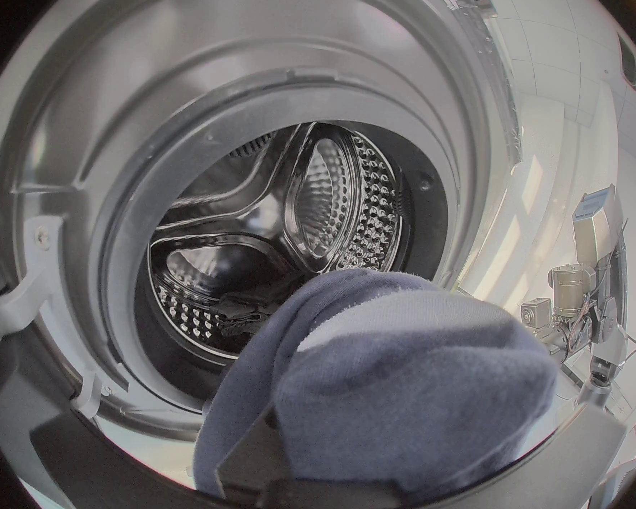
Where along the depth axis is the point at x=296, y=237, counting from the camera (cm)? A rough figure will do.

I'd estimate 42 cm.

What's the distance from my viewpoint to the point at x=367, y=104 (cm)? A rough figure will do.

Maybe 7 cm.

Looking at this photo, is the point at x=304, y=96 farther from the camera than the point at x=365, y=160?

no

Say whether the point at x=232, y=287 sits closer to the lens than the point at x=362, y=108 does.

no

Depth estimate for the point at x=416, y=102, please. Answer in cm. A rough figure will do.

The depth is 8 cm.

